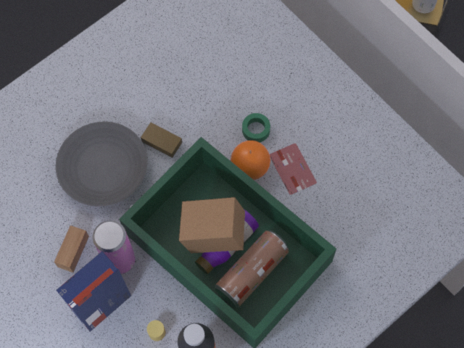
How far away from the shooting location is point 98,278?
1.331 m

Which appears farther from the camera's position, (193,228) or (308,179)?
(308,179)

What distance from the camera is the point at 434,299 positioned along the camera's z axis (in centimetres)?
222.0

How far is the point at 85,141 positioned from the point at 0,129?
0.161 meters

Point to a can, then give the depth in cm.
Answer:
(251, 268), 144.7 cm

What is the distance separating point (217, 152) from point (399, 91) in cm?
44.8

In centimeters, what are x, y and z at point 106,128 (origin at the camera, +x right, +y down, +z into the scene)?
(-22.5, -8.1, 158.7)

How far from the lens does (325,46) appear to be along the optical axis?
65.53 inches

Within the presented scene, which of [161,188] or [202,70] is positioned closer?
[161,188]

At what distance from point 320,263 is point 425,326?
86.8cm

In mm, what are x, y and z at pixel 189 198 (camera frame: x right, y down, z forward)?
(-74, 43, 1551)

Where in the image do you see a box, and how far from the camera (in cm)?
(212, 225), 141.9 cm

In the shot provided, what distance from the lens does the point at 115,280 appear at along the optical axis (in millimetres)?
1365

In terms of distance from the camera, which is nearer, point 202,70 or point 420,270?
point 420,270

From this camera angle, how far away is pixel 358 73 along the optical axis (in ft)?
6.047

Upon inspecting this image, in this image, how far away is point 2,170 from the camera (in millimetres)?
1578

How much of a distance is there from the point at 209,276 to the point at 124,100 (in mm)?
371

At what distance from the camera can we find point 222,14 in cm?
169.3

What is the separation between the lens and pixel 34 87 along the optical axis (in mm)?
1640
